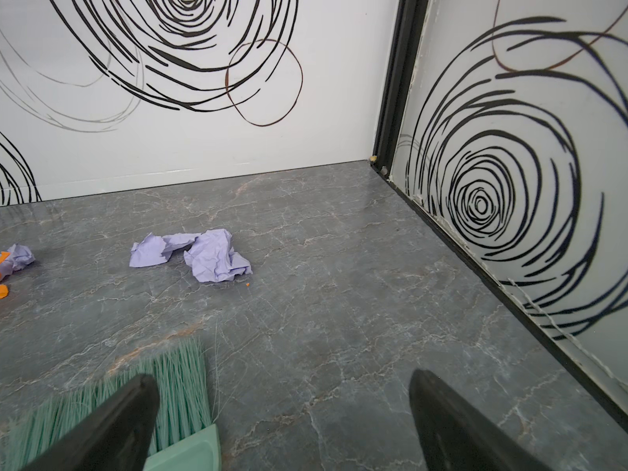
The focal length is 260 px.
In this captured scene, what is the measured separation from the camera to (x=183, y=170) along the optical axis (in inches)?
17.47

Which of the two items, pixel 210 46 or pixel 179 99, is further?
pixel 179 99

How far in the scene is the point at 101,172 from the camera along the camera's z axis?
41.0 centimetres

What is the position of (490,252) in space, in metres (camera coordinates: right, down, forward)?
(0.210, 0.020, 0.347)

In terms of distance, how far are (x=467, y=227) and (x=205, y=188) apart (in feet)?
1.254

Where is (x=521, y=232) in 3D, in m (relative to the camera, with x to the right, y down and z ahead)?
(0.216, -0.003, 0.308)

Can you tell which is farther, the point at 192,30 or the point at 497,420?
the point at 192,30

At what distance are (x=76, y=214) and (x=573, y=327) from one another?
1.965ft

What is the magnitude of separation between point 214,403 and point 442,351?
0.179 meters

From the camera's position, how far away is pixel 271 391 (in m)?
0.191

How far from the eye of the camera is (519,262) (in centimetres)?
31.5

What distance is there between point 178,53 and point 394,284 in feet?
1.345

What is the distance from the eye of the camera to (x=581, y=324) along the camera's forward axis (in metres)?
0.267

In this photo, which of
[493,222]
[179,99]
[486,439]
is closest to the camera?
[486,439]

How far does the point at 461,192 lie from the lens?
1.240 feet

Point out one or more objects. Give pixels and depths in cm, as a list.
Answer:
- bristles (175, 391): 18.5 cm

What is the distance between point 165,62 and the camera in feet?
1.181

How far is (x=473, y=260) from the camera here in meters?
0.364
